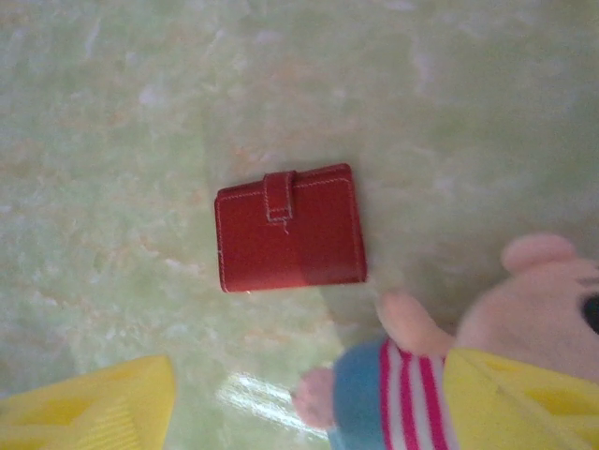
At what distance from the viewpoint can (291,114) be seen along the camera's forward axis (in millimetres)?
270

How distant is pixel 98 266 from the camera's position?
33.3 cm

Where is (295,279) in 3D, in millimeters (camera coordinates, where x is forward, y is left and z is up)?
(244, 5, -36)

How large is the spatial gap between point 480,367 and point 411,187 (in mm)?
172

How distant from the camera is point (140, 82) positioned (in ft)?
1.068

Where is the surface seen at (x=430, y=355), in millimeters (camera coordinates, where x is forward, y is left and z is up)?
(175, -62, -63)

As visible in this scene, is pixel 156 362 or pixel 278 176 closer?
pixel 156 362

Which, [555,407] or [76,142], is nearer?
[555,407]

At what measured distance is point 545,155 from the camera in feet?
0.689

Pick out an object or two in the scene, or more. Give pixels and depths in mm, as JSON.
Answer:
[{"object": "striped shirt", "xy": [408, 401], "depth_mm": 166}, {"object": "small red folding leather wallet", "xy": [290, 228], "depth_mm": 244}, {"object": "green tabletop", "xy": [140, 112], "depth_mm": 323}]

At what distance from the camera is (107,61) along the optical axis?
342 millimetres

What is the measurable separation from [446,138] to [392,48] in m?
0.073

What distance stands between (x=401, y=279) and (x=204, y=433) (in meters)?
0.196

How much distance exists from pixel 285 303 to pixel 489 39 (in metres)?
0.218

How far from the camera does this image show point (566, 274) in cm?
15.4

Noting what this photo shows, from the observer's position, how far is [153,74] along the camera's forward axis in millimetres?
320

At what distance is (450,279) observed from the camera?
0.225 m

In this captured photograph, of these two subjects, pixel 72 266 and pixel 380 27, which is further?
pixel 72 266
